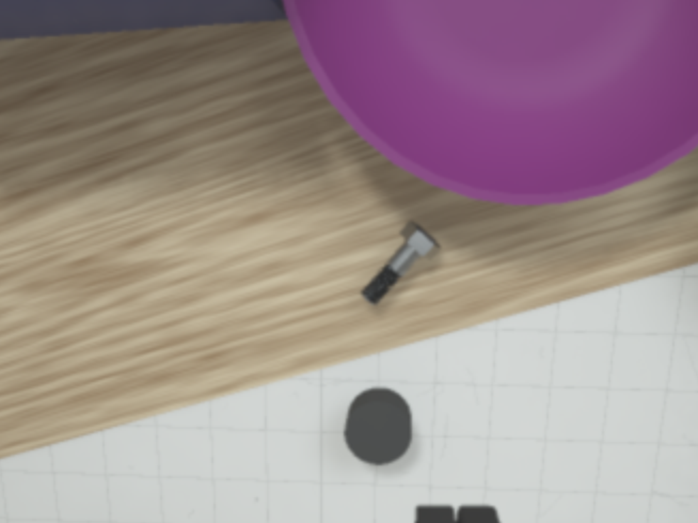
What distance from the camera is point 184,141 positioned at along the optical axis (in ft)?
0.833

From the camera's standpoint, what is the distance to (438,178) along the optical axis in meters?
0.215

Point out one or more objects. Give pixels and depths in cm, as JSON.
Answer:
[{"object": "bolt", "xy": [402, 261], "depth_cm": 24.5}, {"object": "cap", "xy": [378, 425], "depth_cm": 24.9}]

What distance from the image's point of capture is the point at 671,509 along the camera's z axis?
10.36 inches

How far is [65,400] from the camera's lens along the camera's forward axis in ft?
0.894

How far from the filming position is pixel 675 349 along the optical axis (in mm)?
253

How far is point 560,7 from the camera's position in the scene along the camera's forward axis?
9.25 inches

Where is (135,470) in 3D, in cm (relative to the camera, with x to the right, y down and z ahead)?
(-8.3, 8.2, 27.6)

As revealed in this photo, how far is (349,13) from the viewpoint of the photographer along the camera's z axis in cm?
22.8

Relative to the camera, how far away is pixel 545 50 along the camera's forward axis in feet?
0.778

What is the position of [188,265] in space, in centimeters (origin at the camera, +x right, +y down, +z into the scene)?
(-5.7, 0.2, 26.1)
